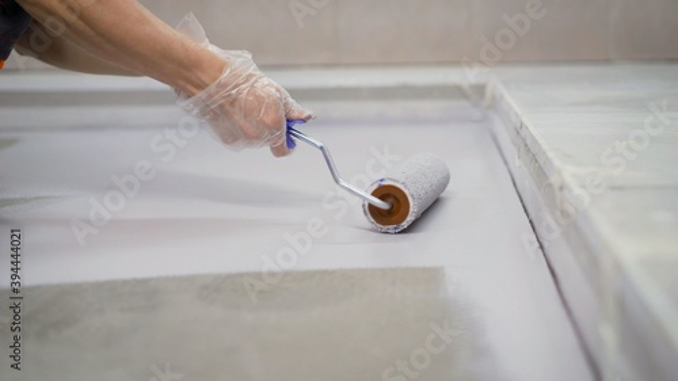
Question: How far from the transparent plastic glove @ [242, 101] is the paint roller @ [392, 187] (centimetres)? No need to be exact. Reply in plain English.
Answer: My estimate is 16 centimetres.

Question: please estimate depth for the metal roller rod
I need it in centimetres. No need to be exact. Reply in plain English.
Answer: Roughly 107 centimetres.

